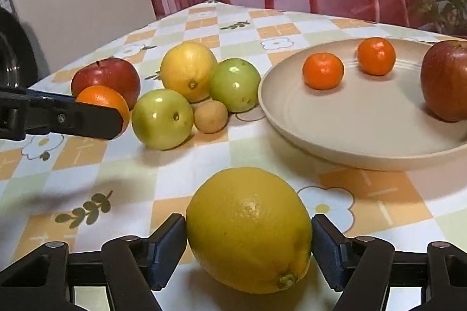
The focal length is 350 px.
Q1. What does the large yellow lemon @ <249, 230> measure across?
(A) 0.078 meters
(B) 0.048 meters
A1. (B)

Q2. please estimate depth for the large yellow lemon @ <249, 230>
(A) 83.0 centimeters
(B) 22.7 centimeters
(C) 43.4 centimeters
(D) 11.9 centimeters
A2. (D)

